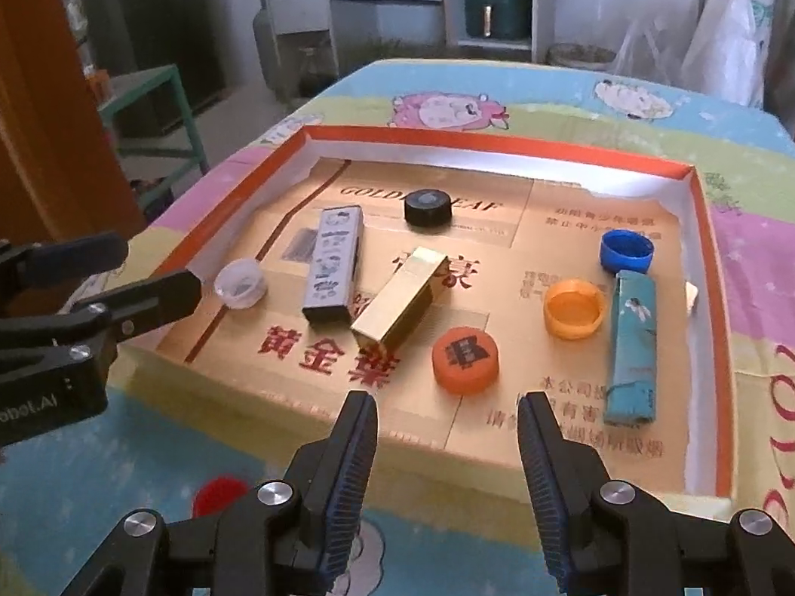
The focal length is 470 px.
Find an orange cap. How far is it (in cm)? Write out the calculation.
Position in the image: (465, 360)
Endpoints: (432, 365), (498, 355)
Size in pixels = √((498 − 432)² + (365 − 355)²) = 67 px
Actual size ≈ 2.9 cm
Depth = focal length × actual size ÷ size in pixels = 470 × 2.9 ÷ 67 = 20.3 cm
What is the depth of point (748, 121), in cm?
41.5
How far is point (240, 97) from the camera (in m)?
2.37
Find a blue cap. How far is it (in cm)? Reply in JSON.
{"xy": [624, 248], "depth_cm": 24.6}
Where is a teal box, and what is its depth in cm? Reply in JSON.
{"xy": [633, 309], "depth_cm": 21.1}
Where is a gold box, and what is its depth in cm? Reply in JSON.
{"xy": [385, 324], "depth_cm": 21.1}
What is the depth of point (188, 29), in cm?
206.7
